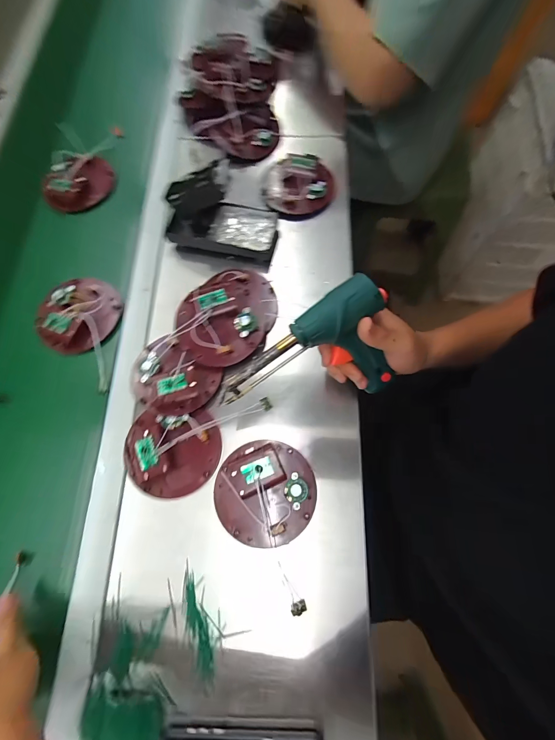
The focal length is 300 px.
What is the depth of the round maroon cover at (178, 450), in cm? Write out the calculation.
Endpoints: (123, 452), (222, 452)
Real span ≈ 12.2 cm
Span in pixels = 222 - 123 = 99 px
Distance from the camera = focal length × real span / span in pixels = 300 × 12.2 / 99 = 37.0 cm
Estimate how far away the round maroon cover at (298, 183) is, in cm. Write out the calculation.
Endpoints: (261, 188), (335, 188)
Real span ≈ 12.0 cm
Span in pixels = 335 - 261 = 74 px
Distance from the camera = focal length × real span / span in pixels = 300 × 12.0 / 74 = 48.6 cm
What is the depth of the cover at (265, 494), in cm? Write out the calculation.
Endpoints: (265, 440), (265, 549)
Real span ≈ 13.0 cm
Span in pixels = 549 - 440 = 109 px
Distance from the camera = focal length × real span / span in pixels = 300 × 13.0 / 109 = 35.8 cm
